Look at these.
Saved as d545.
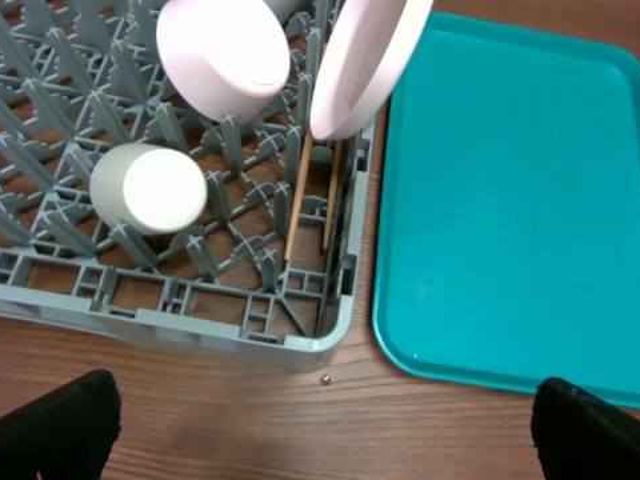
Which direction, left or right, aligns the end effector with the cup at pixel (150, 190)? Left!
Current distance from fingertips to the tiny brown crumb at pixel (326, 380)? roughly 0.284 m
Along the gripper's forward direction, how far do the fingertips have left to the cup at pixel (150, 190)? I'd say 0.205 m.
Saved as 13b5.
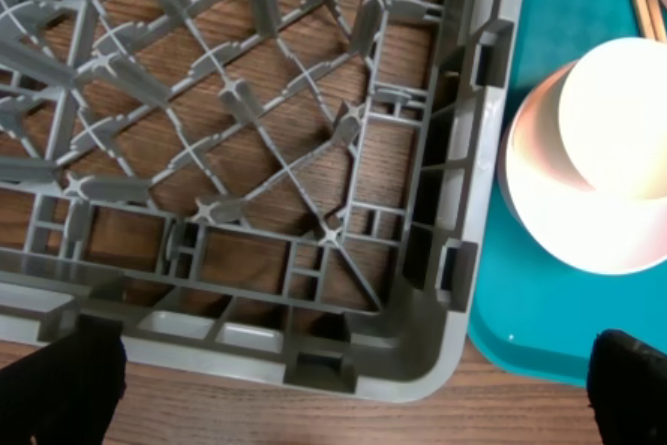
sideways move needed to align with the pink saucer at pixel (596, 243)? Close to 0.133 m right.
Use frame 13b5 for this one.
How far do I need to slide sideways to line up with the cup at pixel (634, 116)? It's 0.130 m right.
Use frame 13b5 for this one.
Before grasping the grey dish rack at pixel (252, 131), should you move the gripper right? no
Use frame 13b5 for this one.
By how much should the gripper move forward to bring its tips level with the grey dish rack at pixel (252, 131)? Close to 0.205 m.
